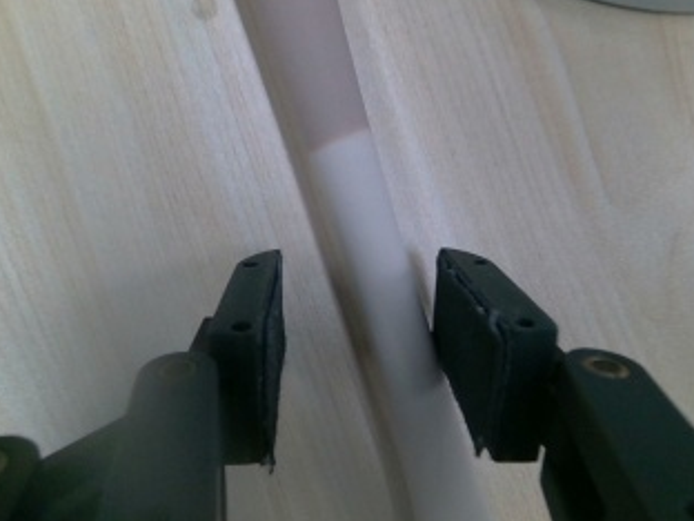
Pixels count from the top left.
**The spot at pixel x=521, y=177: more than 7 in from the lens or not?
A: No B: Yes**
A

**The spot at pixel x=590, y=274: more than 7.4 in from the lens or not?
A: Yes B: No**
B

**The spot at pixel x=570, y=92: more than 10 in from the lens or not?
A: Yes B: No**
B

